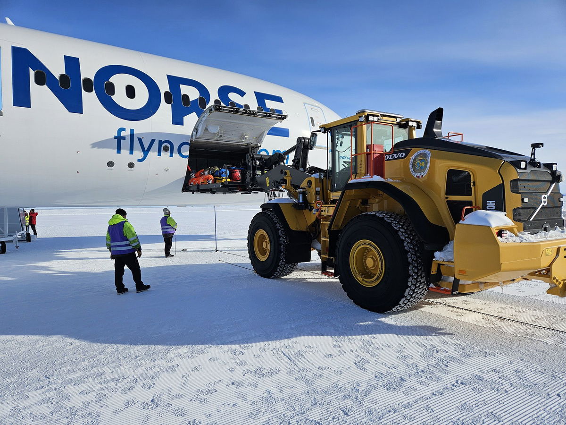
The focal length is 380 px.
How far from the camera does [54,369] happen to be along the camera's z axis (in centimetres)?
328

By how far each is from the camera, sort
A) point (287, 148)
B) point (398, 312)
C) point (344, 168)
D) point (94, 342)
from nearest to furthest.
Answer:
point (94, 342)
point (398, 312)
point (344, 168)
point (287, 148)

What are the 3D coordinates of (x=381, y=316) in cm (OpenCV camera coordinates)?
(118, 123, 456)

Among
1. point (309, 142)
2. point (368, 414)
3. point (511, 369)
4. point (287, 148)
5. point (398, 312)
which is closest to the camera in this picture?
point (368, 414)

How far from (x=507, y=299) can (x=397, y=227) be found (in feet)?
7.55

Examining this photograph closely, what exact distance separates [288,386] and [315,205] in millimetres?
3690

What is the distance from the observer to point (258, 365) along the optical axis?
10.7ft

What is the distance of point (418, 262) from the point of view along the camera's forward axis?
426 cm

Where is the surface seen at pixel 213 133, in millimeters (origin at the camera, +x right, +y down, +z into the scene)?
(-1654, -1867, 9094)

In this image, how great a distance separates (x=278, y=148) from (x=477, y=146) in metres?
7.14

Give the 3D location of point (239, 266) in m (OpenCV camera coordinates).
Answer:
(-0.96, 1.17, 8.38)

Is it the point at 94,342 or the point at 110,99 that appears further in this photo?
the point at 110,99

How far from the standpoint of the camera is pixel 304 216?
679 centimetres

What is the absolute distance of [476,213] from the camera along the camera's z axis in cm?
378

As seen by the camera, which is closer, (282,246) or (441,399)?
(441,399)

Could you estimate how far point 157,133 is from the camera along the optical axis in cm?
909

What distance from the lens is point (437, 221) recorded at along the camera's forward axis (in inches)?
173

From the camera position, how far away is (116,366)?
3.29m

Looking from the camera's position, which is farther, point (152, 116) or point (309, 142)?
point (152, 116)

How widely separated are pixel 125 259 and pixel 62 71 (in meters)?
4.58

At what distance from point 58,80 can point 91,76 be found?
66 cm

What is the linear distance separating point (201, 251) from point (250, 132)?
382cm

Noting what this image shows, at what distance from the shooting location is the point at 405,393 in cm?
278
